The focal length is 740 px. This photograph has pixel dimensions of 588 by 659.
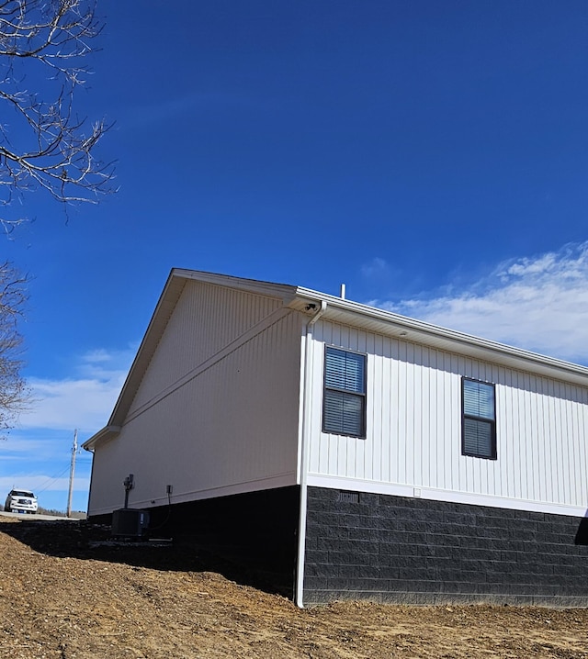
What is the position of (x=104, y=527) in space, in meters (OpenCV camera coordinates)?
(-4.94, 5.15, 19.34)

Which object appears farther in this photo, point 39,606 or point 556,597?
point 556,597

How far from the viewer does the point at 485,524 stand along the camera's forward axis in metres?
12.1

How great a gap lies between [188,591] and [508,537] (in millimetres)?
5651

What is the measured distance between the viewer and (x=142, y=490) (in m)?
18.1

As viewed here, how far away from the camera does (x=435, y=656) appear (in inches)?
296

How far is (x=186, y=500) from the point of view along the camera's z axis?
14.7m

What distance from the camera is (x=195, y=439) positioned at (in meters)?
14.8

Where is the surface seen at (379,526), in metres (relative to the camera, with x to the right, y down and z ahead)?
(1.25, 2.87, 10.82)

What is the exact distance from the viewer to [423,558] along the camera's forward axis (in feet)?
36.7

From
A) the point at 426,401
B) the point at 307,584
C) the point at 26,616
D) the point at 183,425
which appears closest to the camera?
the point at 26,616

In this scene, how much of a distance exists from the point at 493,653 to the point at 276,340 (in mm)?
5508

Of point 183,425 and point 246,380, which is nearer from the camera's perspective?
point 246,380

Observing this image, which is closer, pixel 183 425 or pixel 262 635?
pixel 262 635

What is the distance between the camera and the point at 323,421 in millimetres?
10625

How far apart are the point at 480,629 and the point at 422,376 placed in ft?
12.8

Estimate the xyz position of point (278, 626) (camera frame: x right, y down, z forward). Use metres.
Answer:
(-0.17, 3.36, 8.41)

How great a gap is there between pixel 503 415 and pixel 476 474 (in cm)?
124

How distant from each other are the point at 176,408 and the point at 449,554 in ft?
24.0

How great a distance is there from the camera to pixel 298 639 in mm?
7805

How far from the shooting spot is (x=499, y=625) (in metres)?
10.0

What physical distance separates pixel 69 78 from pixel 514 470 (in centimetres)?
961

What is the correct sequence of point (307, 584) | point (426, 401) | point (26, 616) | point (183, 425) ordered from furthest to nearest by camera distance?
1. point (183, 425)
2. point (426, 401)
3. point (307, 584)
4. point (26, 616)
